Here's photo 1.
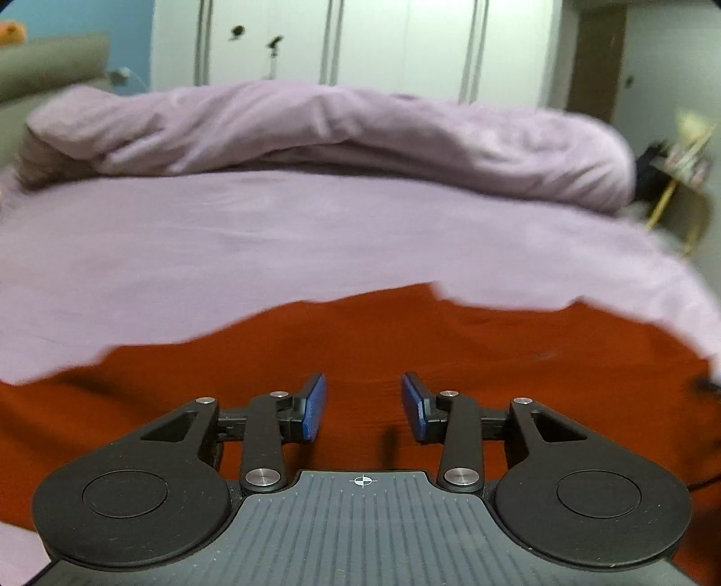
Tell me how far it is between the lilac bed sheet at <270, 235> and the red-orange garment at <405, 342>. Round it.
Measured point to point, the lilac bed sheet at <270, 235> and the red-orange garment at <405, 342> are 9 inches apart.
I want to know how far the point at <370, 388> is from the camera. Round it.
The point at <370, 388> lies at roughly 8 inches from the camera.
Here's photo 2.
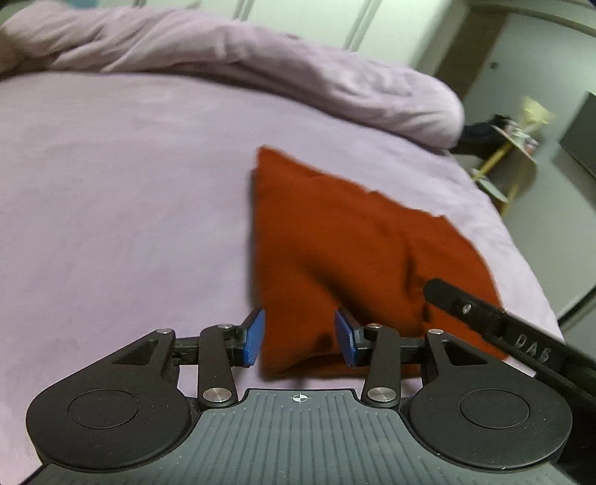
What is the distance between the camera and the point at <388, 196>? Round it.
Along the camera's viewing axis, the point at <388, 196> is 16 inches out.
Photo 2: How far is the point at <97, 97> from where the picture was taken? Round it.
The point at <97, 97> has a depth from the camera of 15 inches.
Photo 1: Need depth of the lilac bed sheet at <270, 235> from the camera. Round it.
The distance between the lens and the lilac bed sheet at <270, 235> is 15 inches.
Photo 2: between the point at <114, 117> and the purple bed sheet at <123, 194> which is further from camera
For the point at <114, 117> versus the purple bed sheet at <123, 194>, the deeper object is the point at <114, 117>.
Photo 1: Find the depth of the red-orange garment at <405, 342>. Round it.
The photo places the red-orange garment at <405, 342> at a depth of 10 inches.
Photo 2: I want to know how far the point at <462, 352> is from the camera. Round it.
The range from the camera to the point at <462, 352> is 3 inches.
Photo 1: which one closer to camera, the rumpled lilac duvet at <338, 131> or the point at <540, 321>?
Between the rumpled lilac duvet at <338, 131> and the point at <540, 321>, the one that comes first in depth is the point at <540, 321>.
